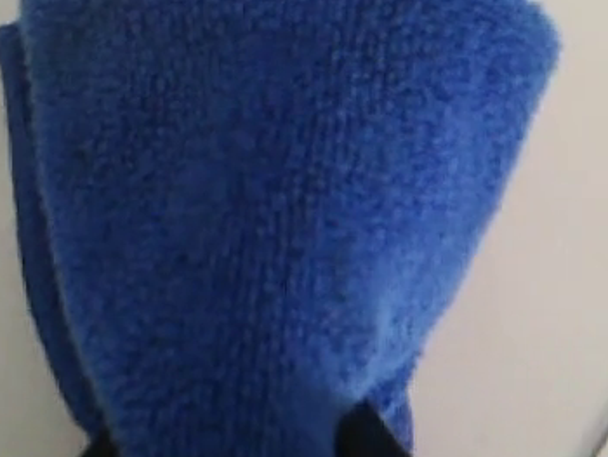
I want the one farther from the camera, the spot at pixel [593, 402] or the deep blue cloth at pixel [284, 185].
The spot at pixel [593, 402]
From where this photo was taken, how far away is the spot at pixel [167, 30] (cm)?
9.1 cm
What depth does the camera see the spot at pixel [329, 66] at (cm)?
9.2 cm
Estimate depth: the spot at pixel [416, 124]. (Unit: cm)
9.6 cm
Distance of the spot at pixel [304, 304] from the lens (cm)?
9.0 cm
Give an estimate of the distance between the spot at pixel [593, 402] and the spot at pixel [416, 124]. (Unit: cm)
7.9 cm
